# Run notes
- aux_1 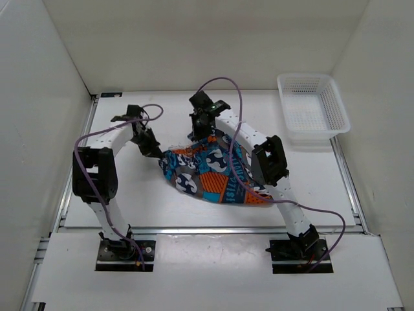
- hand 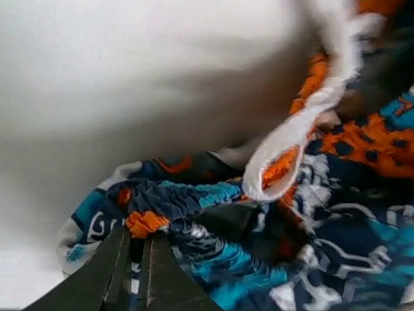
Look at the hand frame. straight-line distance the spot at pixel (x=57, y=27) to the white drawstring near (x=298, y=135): 92 millimetres
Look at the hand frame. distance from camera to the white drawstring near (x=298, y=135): 162 millimetres
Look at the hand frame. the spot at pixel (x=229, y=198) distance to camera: 162 millimetres
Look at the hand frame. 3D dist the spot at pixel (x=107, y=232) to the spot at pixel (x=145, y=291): 79 millimetres
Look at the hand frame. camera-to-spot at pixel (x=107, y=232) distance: 164 millimetres
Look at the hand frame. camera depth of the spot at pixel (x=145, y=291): 89 millimetres
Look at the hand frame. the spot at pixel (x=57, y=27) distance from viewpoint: 146 millimetres
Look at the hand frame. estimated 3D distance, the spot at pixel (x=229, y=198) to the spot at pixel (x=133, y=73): 62 millimetres
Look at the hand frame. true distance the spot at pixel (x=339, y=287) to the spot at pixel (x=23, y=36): 176 millimetres
